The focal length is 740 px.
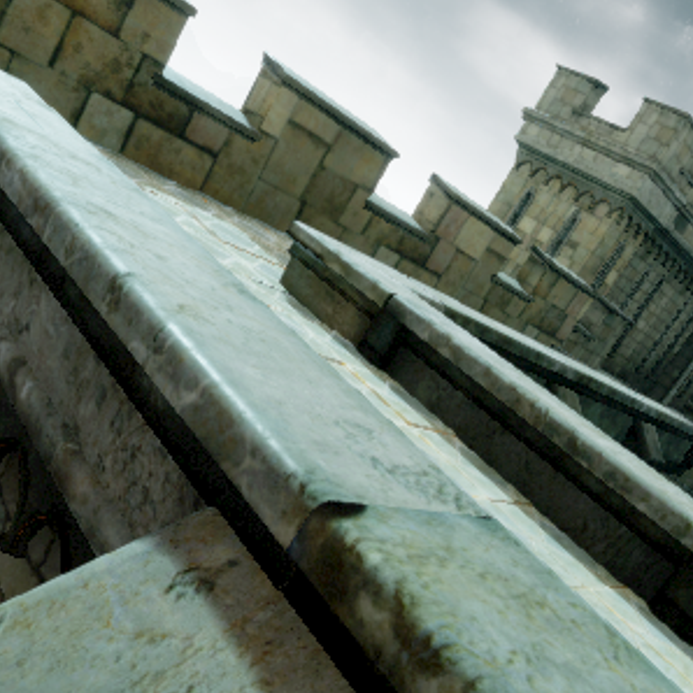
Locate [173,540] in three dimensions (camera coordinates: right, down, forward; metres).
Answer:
(-0.44, 0.51, 1.91)

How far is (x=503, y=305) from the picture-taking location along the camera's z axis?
14.9 metres

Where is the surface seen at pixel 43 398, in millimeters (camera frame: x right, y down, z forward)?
(-1167, 218, 2956)

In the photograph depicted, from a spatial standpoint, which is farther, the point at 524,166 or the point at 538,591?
the point at 524,166

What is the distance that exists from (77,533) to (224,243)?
4.92 metres

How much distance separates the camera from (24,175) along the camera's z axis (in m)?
3.16

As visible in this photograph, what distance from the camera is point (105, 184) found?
371cm

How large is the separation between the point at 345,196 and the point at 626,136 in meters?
9.64

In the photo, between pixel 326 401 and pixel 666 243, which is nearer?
pixel 326 401

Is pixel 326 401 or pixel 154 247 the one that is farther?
pixel 154 247

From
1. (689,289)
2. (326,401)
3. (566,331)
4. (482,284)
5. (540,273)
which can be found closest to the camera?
(326,401)

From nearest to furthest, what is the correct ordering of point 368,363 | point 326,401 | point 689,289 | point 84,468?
point 326,401 → point 84,468 → point 368,363 → point 689,289

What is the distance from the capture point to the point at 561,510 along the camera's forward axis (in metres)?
4.79

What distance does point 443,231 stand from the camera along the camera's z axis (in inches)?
505

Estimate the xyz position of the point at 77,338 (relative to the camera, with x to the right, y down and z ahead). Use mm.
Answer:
(-1009, -15, 2908)

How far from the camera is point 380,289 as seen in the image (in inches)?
243

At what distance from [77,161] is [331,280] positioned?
3.09 m

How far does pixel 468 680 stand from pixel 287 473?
0.66 meters

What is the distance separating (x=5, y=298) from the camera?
11.2ft

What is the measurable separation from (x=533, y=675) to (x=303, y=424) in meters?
0.94

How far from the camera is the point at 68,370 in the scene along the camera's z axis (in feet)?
9.53

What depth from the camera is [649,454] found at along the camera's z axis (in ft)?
39.0

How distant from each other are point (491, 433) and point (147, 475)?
3340mm
